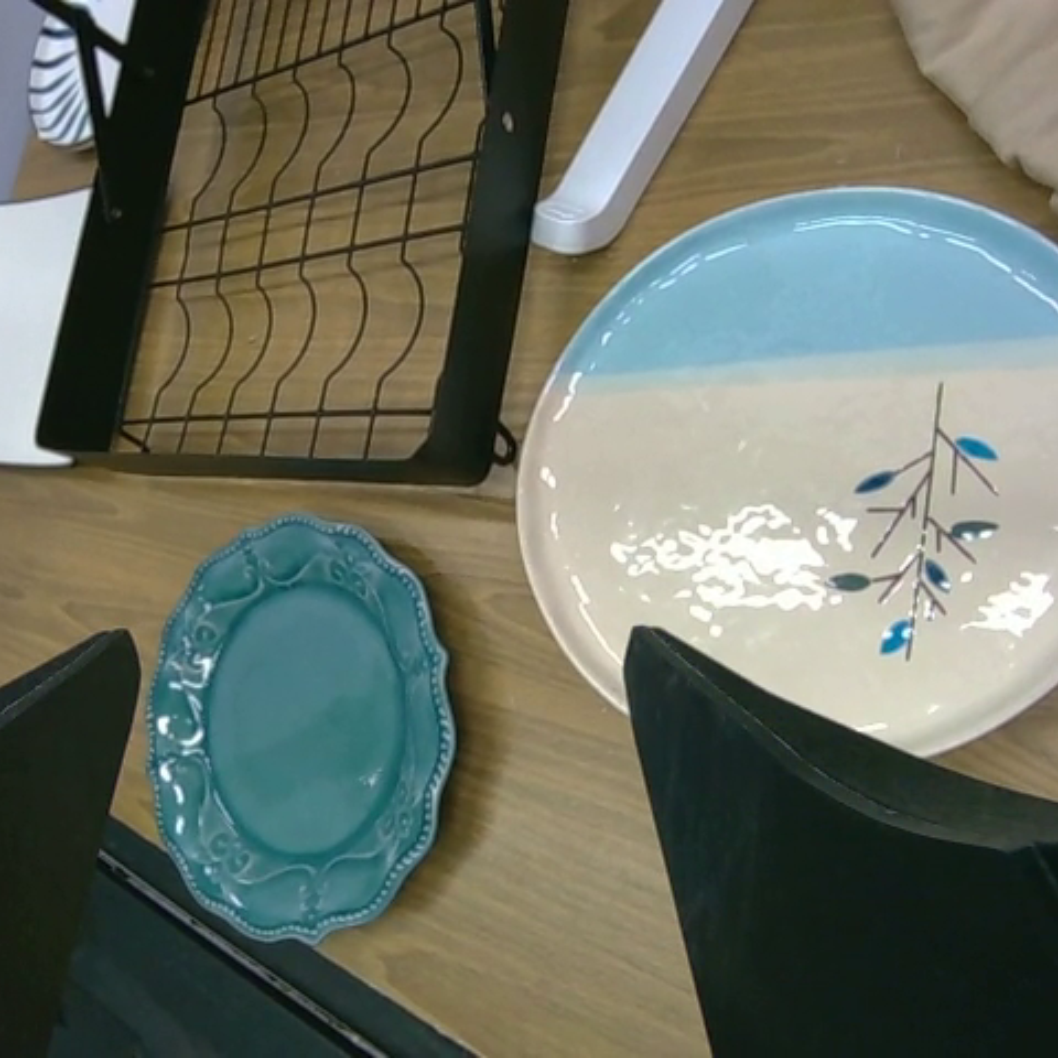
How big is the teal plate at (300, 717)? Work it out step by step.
Physical size ≈ 19.9 cm
Edge pixels: (294, 516), (309, 939)
Size in the image = √((309 - 294)² + (939 - 516)²) = 423 px
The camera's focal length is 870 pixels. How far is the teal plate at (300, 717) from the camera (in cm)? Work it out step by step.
Distance from the camera = focal length × physical size / size in the image = 870 × 19.9 / 423 = 40.9 cm
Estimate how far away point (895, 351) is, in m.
0.30
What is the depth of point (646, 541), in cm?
33.7
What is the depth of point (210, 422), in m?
0.50
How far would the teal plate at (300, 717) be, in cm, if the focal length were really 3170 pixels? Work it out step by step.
Distance from the camera = focal length × physical size / size in the image = 3170 × 19.9 / 423 = 149.1 cm
